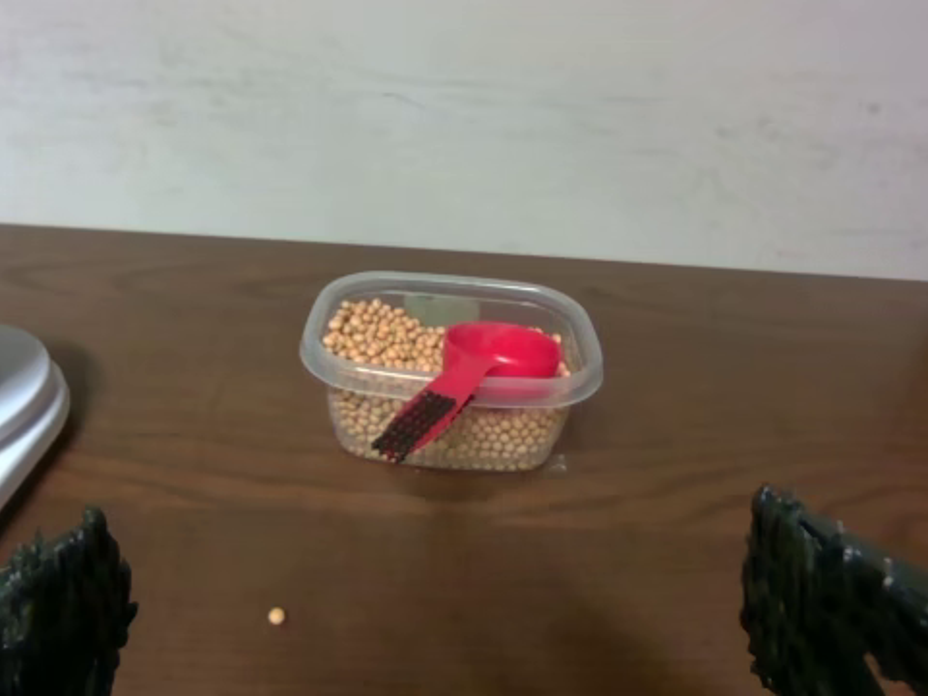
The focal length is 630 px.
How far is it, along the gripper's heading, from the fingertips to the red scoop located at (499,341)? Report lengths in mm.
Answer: 250 mm.
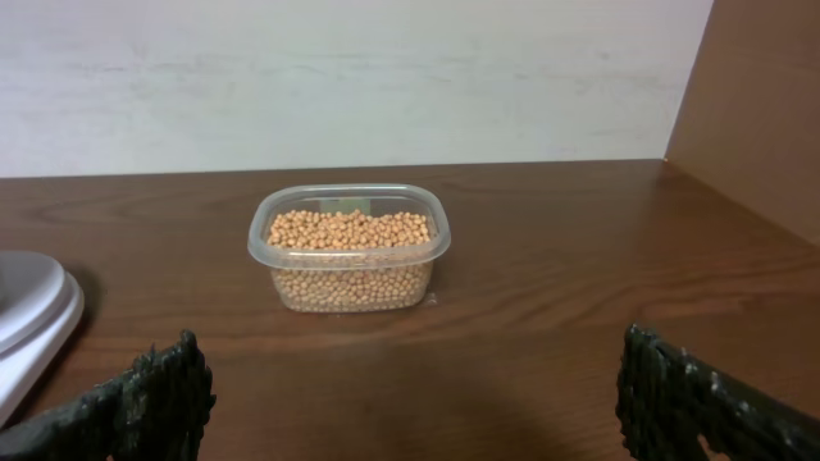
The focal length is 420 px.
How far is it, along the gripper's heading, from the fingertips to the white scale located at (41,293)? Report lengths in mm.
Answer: 185 mm.
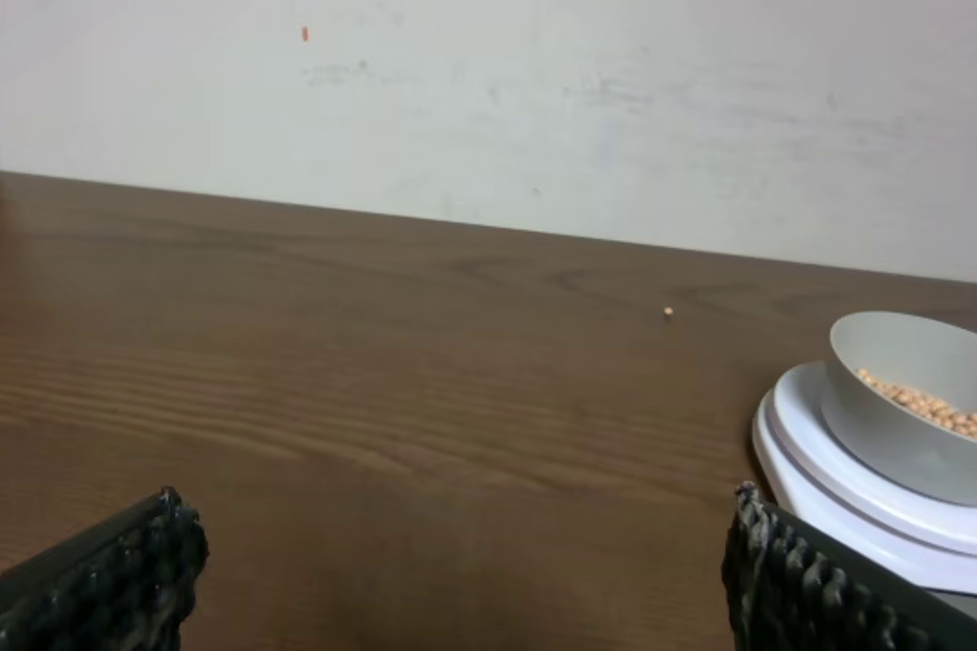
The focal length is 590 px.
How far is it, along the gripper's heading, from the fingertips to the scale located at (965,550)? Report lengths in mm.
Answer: 129 mm.
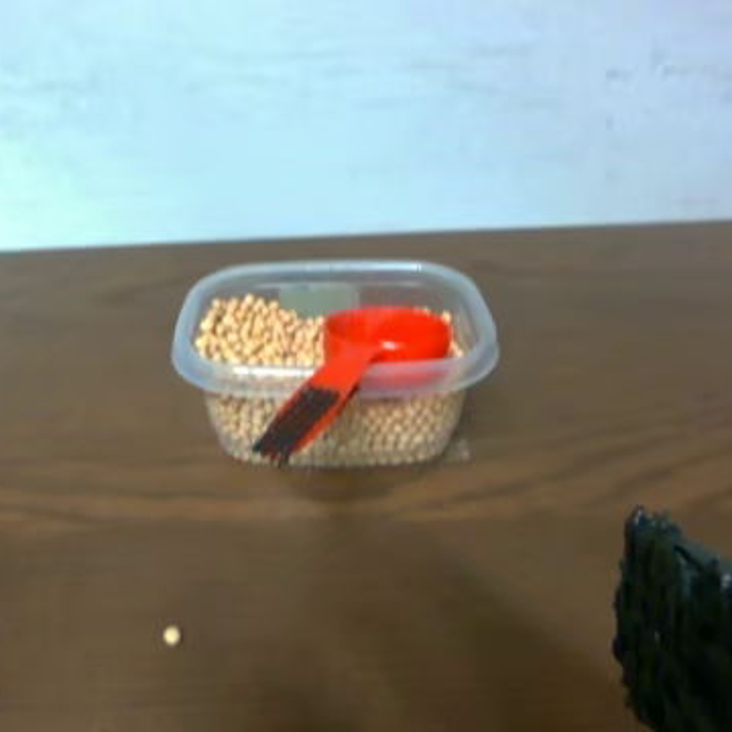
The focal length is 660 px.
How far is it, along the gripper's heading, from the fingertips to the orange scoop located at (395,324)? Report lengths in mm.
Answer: 254 mm.
